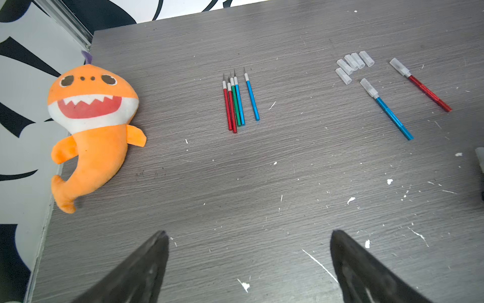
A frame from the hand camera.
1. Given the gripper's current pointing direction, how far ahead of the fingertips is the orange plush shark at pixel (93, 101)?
0.217 meters
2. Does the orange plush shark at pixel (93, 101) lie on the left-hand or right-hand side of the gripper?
Left
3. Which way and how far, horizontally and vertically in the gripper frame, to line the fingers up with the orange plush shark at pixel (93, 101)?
Left 0.253 meters, then up 0.023 meters
